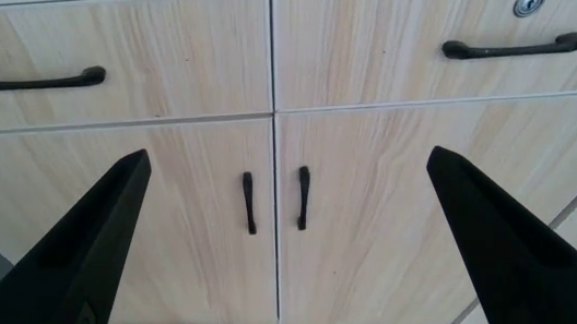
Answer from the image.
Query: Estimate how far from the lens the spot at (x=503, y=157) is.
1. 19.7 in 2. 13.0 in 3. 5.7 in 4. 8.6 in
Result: 1
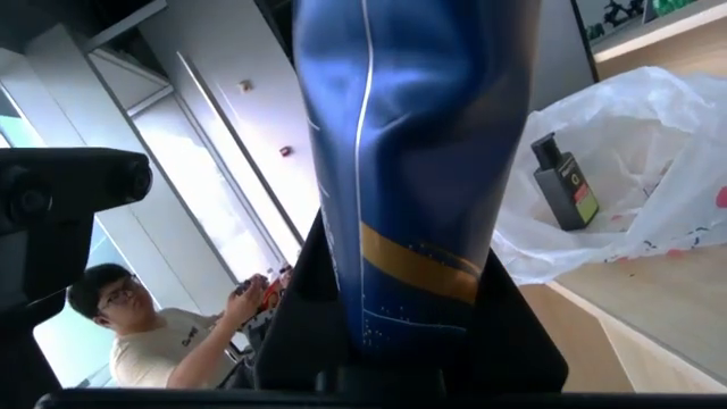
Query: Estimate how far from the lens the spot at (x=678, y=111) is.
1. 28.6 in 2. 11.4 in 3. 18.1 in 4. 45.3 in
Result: 3
